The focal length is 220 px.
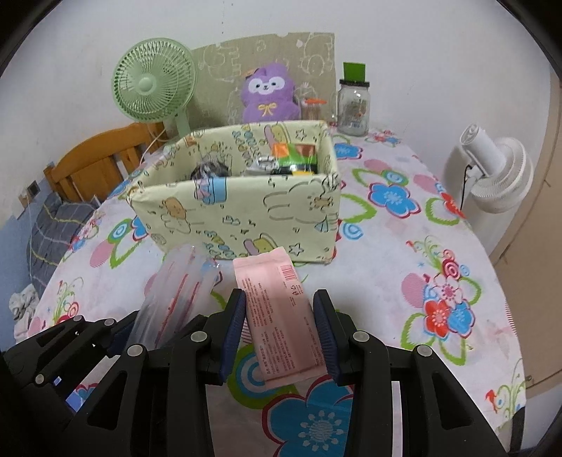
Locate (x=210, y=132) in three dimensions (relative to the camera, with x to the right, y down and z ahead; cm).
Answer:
(-9.5, -14.9, 26.1)

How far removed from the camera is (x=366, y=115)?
1.370 feet

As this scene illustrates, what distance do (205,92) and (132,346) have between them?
68.5cm

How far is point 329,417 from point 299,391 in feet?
0.10

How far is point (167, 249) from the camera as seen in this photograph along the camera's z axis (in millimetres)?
218

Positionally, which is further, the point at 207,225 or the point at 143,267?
the point at 143,267

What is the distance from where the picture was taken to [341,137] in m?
0.45

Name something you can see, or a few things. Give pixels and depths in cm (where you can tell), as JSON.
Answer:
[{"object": "flat pink packet", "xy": [278, 316], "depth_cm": 11.5}, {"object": "clear pack", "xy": [179, 292]}, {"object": "box", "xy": [246, 211], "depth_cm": 16.6}, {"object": "white fan", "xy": [492, 176]}, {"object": "floral tablecloth", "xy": [404, 246], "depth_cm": 21.6}]

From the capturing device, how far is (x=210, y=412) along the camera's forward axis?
122 mm

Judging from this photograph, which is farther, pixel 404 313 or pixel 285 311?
pixel 404 313

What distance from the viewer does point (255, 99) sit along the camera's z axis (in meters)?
0.44

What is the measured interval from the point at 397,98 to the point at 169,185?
66.3 centimetres

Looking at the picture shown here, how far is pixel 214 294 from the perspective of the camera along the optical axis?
0.20 metres

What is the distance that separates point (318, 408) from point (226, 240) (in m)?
0.16

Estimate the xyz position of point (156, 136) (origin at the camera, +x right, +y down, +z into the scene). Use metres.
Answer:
(-0.407, -0.344, 0.570)

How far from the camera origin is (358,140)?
1.435ft

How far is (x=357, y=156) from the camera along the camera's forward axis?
0.38 metres

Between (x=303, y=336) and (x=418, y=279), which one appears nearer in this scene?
(x=303, y=336)
